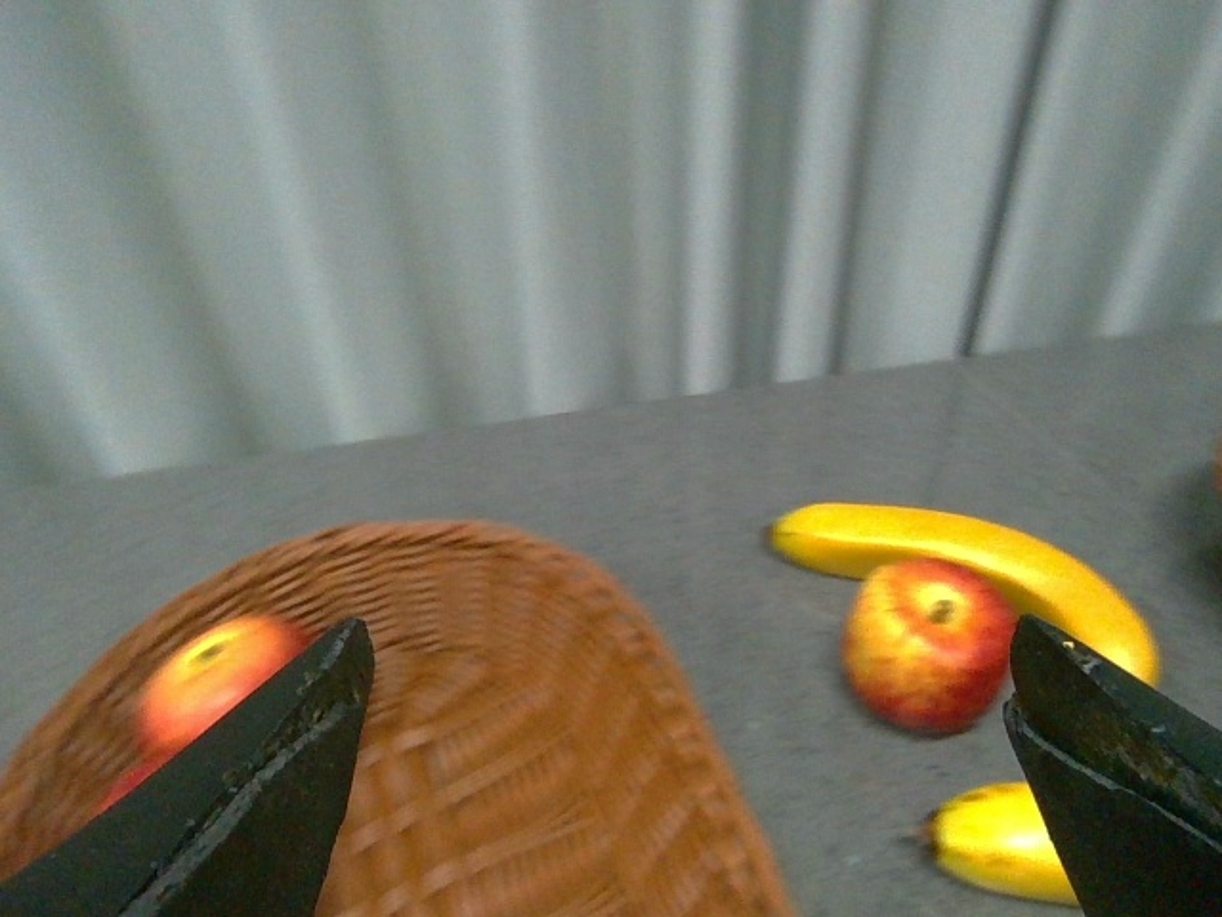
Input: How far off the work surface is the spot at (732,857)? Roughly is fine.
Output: 7 centimeters
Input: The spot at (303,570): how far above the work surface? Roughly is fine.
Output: 6 centimeters
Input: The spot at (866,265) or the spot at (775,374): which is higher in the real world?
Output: the spot at (866,265)
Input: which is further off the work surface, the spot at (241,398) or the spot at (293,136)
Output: the spot at (293,136)
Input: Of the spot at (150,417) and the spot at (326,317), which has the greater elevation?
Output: the spot at (326,317)
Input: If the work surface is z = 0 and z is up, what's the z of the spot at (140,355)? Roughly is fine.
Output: 8 centimeters
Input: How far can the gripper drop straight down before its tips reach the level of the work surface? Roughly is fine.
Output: 22 centimeters
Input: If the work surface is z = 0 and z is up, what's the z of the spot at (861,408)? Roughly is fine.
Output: 0 centimeters
